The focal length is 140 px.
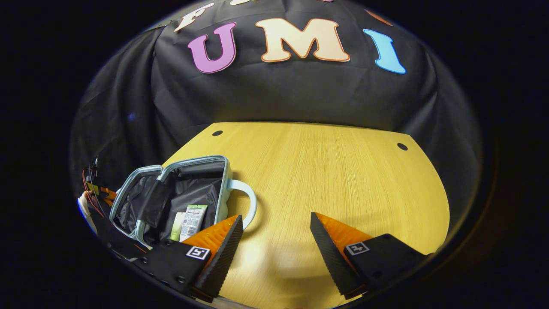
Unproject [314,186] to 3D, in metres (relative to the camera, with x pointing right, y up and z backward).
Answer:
(0.103, -0.084, -0.348)

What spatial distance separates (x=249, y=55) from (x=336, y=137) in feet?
1.855

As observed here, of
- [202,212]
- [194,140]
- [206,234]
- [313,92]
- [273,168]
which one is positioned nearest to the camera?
[206,234]

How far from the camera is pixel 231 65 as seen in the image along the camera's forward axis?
0.488 m

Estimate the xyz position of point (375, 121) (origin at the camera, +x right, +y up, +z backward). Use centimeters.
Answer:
(50.5, 21.0, -53.6)

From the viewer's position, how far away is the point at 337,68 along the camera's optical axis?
41.8 cm

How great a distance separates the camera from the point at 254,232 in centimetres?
25.7

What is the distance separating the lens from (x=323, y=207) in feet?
0.959

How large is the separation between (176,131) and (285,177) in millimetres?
903

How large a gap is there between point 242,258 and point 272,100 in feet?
2.184

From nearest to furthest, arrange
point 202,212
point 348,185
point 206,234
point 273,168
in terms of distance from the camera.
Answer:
point 206,234, point 202,212, point 348,185, point 273,168

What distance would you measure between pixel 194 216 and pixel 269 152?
0.333 meters

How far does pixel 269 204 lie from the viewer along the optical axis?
315mm

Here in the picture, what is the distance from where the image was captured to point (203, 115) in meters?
0.726

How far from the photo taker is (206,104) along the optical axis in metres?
0.664

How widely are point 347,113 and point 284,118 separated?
31.1 cm

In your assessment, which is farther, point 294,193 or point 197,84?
point 197,84

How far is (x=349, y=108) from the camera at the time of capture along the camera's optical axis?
1.760ft

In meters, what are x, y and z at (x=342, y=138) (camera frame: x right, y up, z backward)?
(0.283, 0.094, -0.525)

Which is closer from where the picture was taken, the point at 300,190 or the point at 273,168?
the point at 300,190

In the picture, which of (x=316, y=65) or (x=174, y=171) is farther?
(x=316, y=65)

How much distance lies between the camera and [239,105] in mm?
646

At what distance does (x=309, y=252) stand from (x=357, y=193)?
21.1 cm
